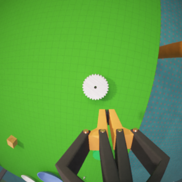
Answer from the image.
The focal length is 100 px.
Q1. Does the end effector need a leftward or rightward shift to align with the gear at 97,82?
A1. left

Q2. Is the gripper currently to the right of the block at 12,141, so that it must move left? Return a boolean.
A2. True

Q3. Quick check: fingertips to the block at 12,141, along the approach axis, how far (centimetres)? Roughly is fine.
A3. 6

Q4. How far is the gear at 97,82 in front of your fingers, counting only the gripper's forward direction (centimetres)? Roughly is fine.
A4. 6

